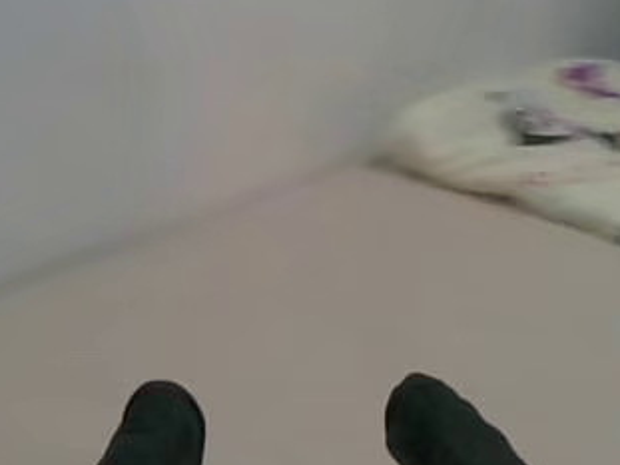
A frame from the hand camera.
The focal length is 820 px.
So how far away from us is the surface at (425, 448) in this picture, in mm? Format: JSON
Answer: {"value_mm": 91}
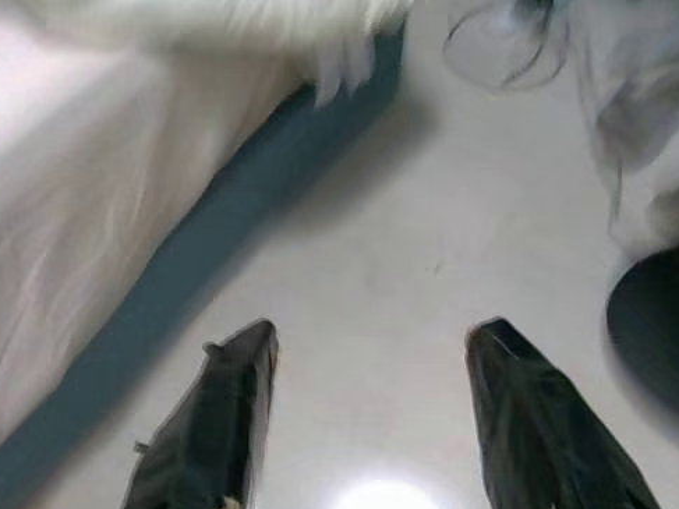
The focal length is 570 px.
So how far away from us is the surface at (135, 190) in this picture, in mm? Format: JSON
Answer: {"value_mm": 632}
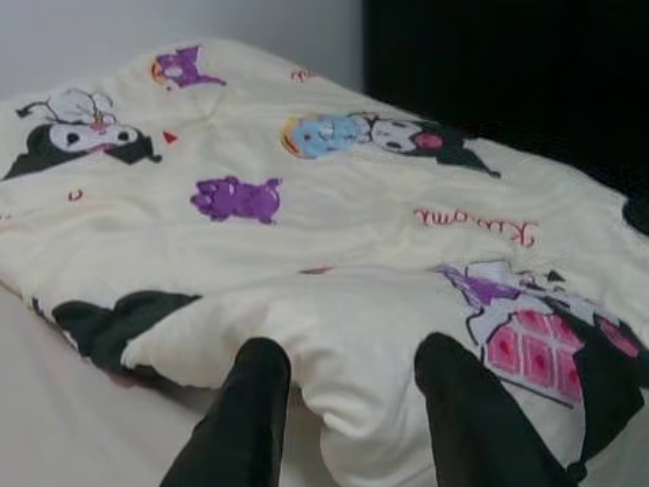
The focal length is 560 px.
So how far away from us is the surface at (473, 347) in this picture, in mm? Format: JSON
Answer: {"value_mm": 336}
